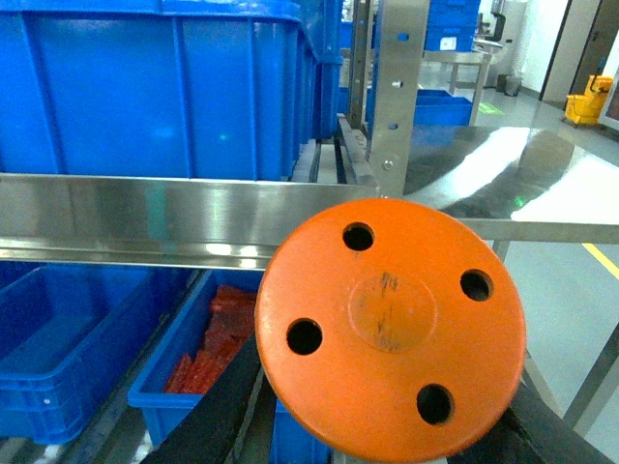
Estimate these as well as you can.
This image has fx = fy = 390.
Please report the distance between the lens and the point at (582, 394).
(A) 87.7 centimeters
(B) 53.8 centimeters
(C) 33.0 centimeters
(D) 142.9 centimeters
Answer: A
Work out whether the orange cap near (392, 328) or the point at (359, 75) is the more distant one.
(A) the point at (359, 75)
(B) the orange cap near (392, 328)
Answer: A
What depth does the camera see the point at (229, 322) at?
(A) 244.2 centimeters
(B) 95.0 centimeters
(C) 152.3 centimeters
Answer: B
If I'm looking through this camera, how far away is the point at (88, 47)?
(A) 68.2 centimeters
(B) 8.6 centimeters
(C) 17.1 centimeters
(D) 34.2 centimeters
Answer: D
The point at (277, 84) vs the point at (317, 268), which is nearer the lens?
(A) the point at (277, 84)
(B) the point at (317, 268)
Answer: B
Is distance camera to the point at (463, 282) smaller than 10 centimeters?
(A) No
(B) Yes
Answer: B
